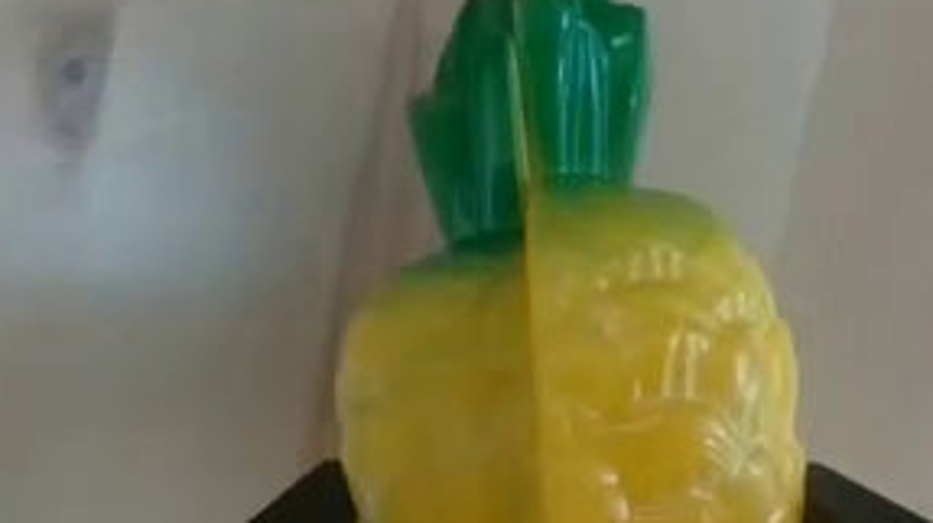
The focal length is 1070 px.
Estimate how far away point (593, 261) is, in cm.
9.2
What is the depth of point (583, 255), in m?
0.09
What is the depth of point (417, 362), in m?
0.09
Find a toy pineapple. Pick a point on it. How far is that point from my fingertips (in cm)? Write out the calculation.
Where the fingertips would meet: pixel (598, 507), depth ≈ 10.9 cm
Toy pineapple: pixel (564, 368), depth ≈ 8.9 cm
Forward = object depth - fingertip depth = 8.9 - 10.9 = -2.0 cm
Right of the fingertips ≈ -0.5 cm
Down from the fingertips ≈ -1.5 cm
Total distance = sqrt(forward^2 + right^2 + down^2) = sqrt((-2.0)^2 + (-0.5)^2 + (-1.5)^2) = 2.5 cm
